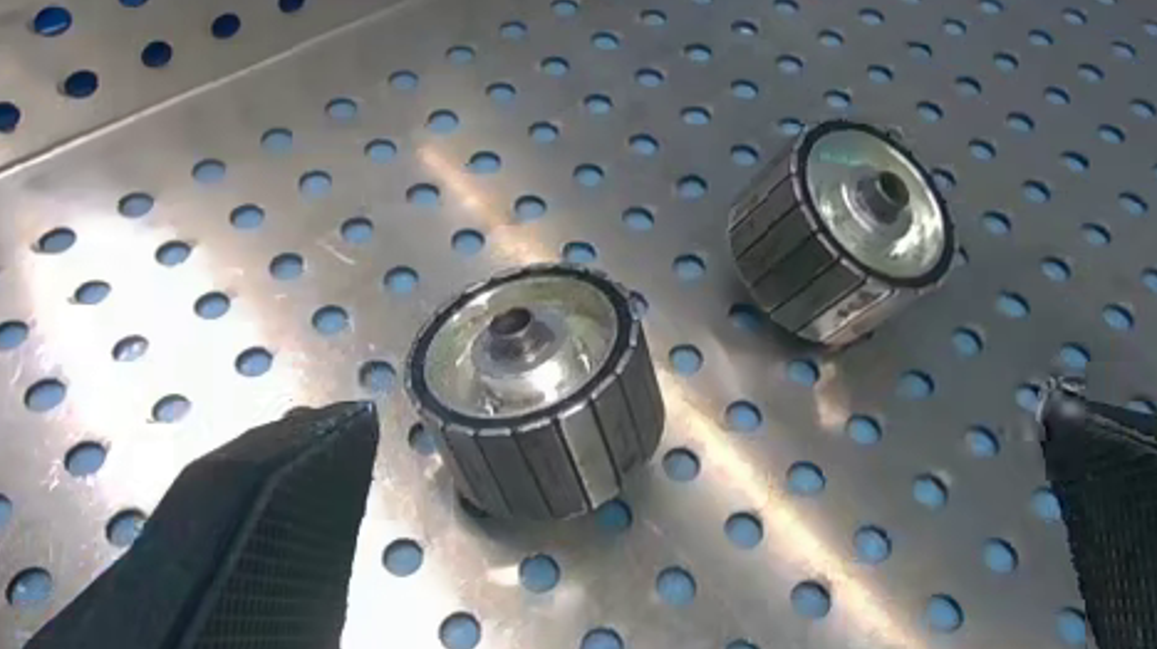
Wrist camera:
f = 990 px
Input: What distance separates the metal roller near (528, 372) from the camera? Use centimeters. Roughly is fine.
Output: 15 cm.
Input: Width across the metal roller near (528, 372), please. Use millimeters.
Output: 34 mm.
